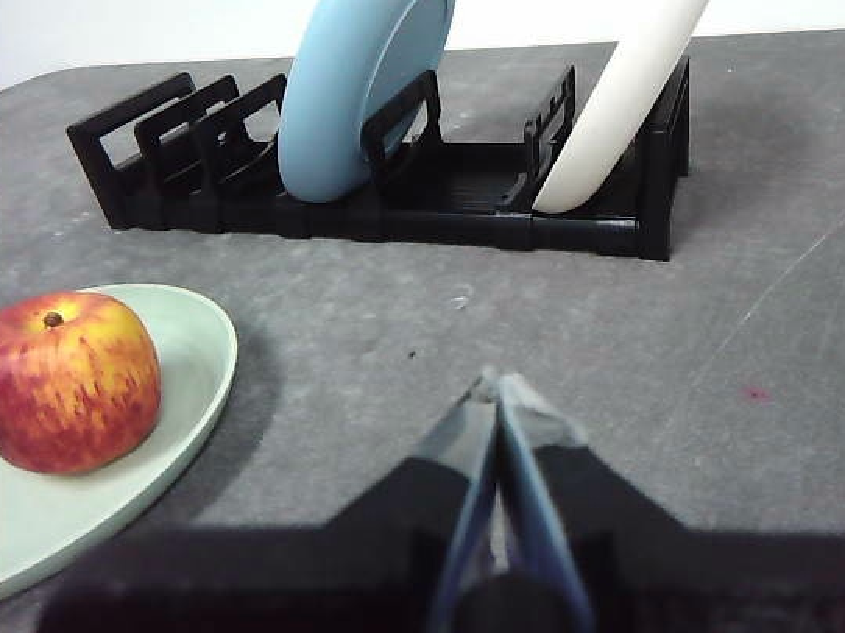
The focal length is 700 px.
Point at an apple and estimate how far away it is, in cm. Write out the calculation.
Position in the image: (74, 379)
Edge pixels: (74, 292), (74, 471)
Span in pixels = 471 - 292 = 179 px
Real span ~ 7.4 cm
Distance = focal length * real span / span in pixels = 700 * 7.4 / 179 = 28.9 cm
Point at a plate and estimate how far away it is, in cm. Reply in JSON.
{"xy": [49, 516], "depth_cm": 28.7}
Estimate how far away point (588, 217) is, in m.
0.394
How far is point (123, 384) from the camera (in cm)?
28.8
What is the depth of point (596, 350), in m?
0.332
